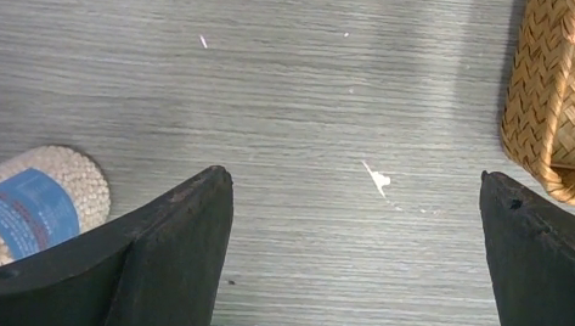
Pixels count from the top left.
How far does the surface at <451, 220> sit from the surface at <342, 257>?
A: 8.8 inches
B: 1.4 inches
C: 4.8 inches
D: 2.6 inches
D
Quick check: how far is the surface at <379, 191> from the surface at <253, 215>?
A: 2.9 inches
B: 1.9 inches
A
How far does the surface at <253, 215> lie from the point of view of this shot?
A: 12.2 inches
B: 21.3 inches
A
